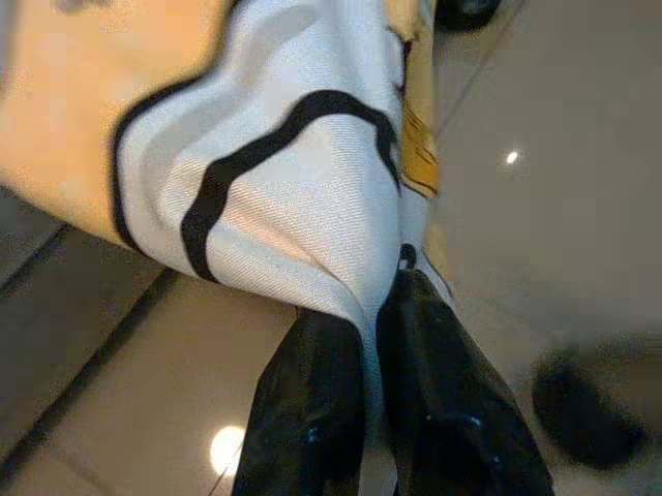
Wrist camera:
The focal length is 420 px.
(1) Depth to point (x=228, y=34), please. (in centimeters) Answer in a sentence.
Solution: In this image, the depth of point (x=228, y=34) is roughly 10.7 cm.
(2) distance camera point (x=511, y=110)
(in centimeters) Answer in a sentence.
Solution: Along the camera's viewing axis, point (x=511, y=110) is 86.2 cm out.
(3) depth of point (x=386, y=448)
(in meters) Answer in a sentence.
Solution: Point (x=386, y=448) has a depth from the camera of 0.076 m.
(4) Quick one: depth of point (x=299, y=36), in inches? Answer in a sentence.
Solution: Looking through the camera, point (x=299, y=36) is about 4.0 in away.
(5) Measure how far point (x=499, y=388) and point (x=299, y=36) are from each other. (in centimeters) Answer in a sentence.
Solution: Between point (x=499, y=388) and point (x=299, y=36), the distance is 8.9 cm.
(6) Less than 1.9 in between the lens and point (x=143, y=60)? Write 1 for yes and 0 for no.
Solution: 0
